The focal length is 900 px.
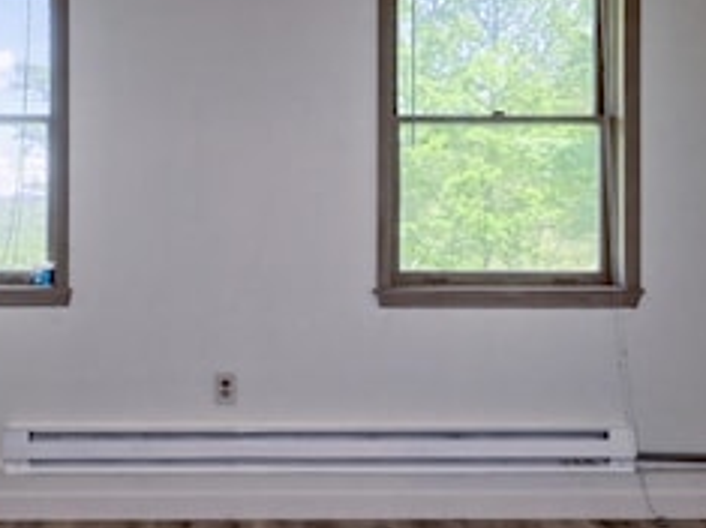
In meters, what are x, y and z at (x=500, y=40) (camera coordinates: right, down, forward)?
(0.58, -0.91, 3.69)

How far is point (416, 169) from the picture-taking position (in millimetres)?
3660

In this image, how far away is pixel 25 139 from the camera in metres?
3.46

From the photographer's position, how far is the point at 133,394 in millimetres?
3512

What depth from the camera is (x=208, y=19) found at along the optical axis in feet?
11.4

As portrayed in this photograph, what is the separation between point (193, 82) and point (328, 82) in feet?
1.76

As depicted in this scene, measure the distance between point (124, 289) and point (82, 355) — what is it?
1.02 feet

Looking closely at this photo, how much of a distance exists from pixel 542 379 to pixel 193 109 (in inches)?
69.0

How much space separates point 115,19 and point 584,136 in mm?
1940

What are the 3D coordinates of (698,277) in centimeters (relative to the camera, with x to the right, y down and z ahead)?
(135, 5, 379)

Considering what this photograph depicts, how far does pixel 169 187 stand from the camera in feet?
11.5

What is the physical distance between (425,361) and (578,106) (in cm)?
120

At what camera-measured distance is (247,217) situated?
355 centimetres

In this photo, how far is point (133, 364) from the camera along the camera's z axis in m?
3.51

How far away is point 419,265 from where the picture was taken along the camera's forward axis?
368cm

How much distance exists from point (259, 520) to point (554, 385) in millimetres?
1283

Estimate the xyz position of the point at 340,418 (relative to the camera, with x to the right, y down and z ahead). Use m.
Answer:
(-0.06, 0.61, 3.61)

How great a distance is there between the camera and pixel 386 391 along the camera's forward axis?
11.9ft
